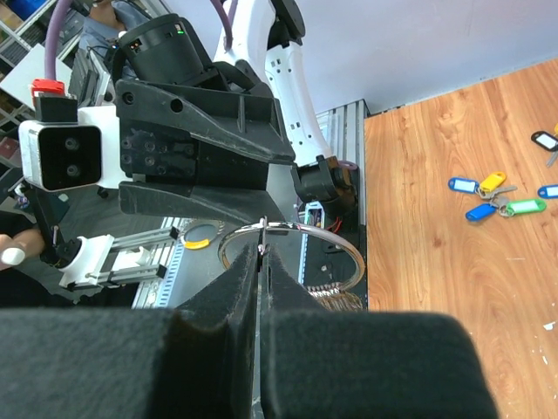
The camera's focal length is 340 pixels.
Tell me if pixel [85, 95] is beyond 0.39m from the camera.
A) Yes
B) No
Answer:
A) Yes
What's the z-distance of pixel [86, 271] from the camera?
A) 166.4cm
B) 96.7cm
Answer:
B) 96.7cm
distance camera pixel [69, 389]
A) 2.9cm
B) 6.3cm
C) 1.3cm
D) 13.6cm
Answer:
A) 2.9cm
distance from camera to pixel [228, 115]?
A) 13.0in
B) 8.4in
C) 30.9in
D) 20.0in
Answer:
B) 8.4in
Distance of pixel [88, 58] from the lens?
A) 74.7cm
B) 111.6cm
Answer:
A) 74.7cm
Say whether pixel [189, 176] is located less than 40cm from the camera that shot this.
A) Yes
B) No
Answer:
A) Yes
